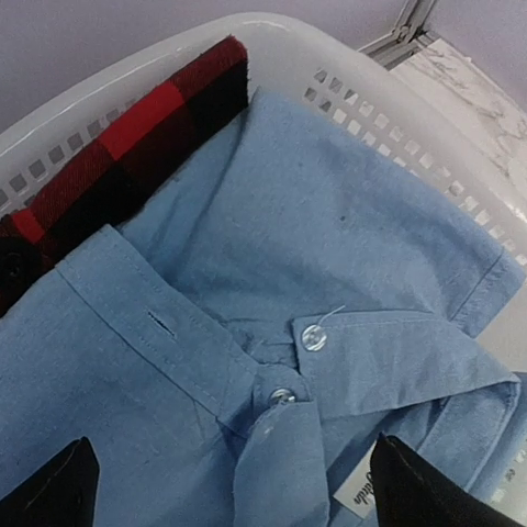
Input: Horizontally, relative to the white basket located at <298, 60>, is the light blue shirt located at <154, 346> left or right in the picture?
Options: left | right
Output: left
Input: Should the white basket located at <298, 60> go down or up in the frame in order to reach the light blue shirt located at <154, 346>?
Options: up | down
Output: down
